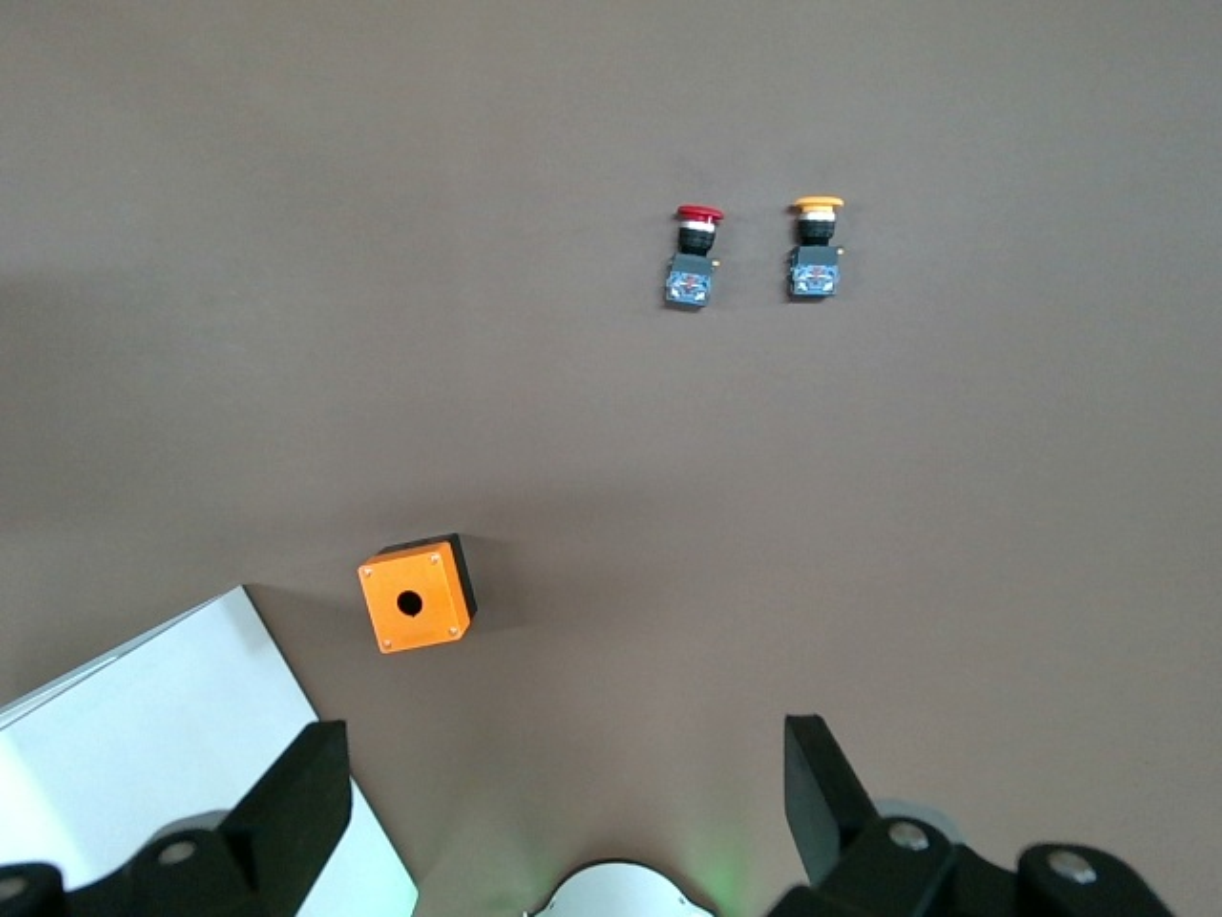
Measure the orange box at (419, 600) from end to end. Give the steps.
Real span ≈ 8.8 cm
Edges: (405, 543), (431, 644)
Apparent span = √((431 − 405)² + (644 − 543)²) = 104 px
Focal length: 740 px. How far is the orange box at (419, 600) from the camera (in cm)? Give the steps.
Distance = focal length × real span ÷ apparent span = 740 × 8.8 ÷ 104 = 62.6 cm
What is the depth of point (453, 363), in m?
0.64
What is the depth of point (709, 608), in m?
0.67
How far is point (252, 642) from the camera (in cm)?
65.2
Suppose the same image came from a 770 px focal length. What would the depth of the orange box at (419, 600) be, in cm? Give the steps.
Distance = focal length × real span ÷ apparent span = 770 × 8.8 ÷ 104 = 65.2 cm
